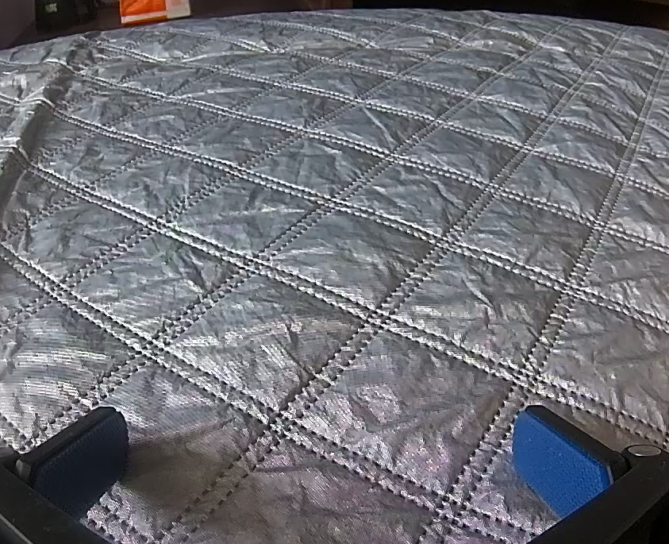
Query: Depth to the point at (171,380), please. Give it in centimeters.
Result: 17.2
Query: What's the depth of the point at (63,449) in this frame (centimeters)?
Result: 10.2
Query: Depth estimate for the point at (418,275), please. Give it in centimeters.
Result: 21.2
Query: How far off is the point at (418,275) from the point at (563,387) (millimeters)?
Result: 67
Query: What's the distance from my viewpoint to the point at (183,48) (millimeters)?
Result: 417
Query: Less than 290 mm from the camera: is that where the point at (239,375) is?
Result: Yes.
